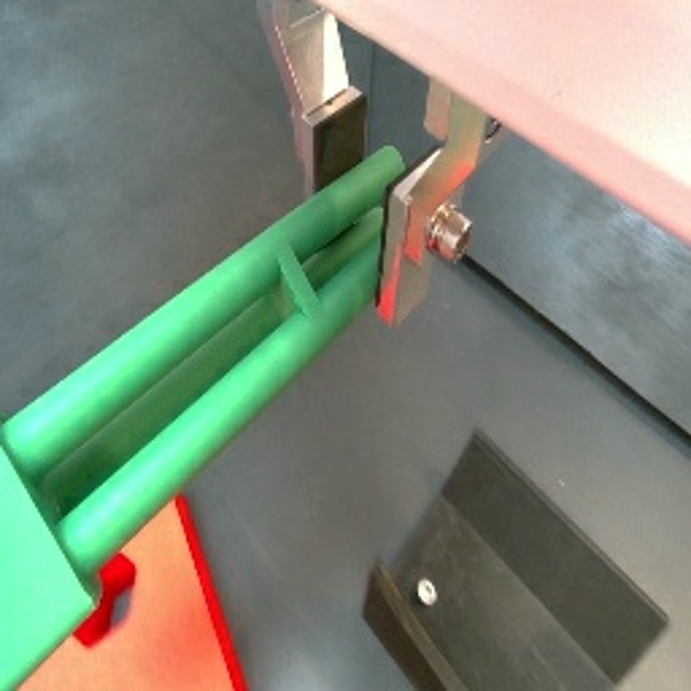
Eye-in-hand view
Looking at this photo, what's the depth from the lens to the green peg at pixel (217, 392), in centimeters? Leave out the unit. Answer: 12
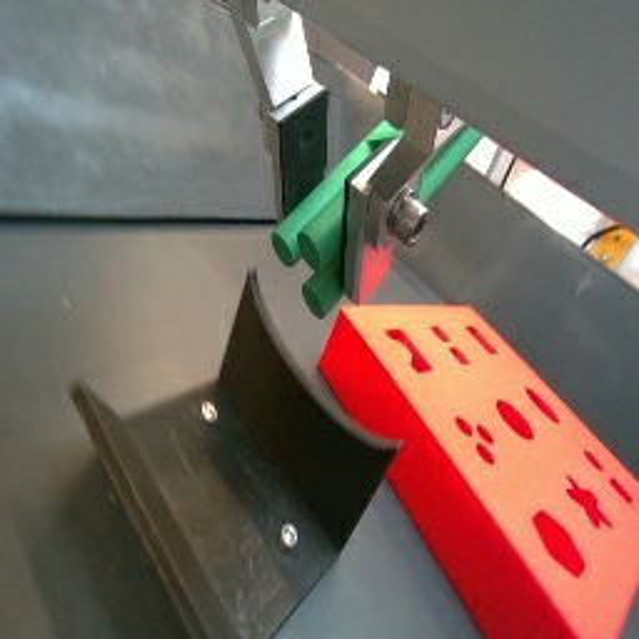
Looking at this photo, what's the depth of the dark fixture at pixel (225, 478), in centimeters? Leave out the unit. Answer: 22
